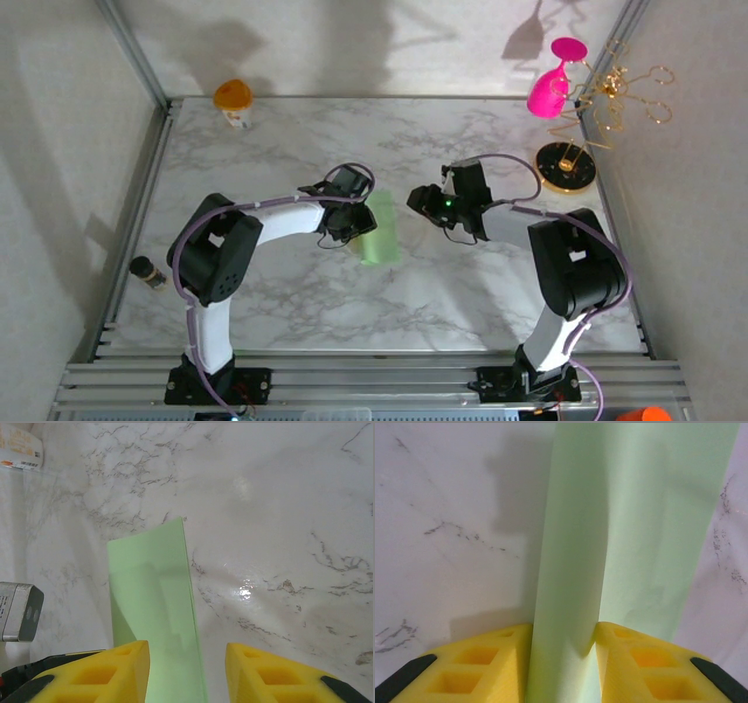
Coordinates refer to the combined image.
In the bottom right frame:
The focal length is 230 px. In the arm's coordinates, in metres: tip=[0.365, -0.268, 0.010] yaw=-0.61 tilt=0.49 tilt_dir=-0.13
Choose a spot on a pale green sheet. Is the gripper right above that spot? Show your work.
Pale green sheet: at (636, 528)
Where the gripper would land: (563, 633)
Error right in the picture ≈ 0.034 m
Error up in the picture ≈ 0.042 m
Picture right, in the arm's axes = (cos(yaw), sin(yaw)) = (cos(-0.61), sin(-0.61)) = (0.820, -0.573)
Picture up, in the arm's axes = (-sin(yaw), cos(yaw)) = (0.573, 0.820)
Move = error right × picture right + error up × picture up = 0.034 × (0.820, -0.573) + 0.042 × (0.573, 0.820) = (0.052, 0.015) m
Target = tip + move = (0.365, -0.268) + (0.052, 0.015) = (0.417, -0.253) m
Distance to move = √(0.052² + 0.015²) = 0.054 m
Lined up (within 0.02 m)? 0.054 ≥ 0.02, so no
